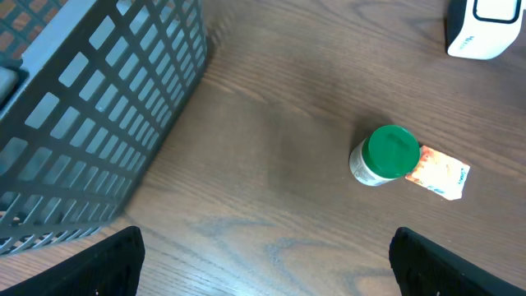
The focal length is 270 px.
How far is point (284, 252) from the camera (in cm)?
37.5
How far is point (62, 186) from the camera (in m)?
0.229
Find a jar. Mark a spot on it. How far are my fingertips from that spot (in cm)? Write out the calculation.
Where the fingertips would meet: pixel (262, 242), depth ≈ 9.5 cm
Jar: pixel (384, 159), depth ≈ 33.0 cm
Forward = object depth - fingertip depth = 33.0 - 9.5 = 23.5 cm
Right of the fingertips ≈ 14.8 cm
Down from the fingertips ≈ -2.0 cm
Total distance = √(forward² + right² + down²) = √(23.5² + 14.8² + (-2.0)²) = 27.8 cm
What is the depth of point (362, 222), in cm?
38.8
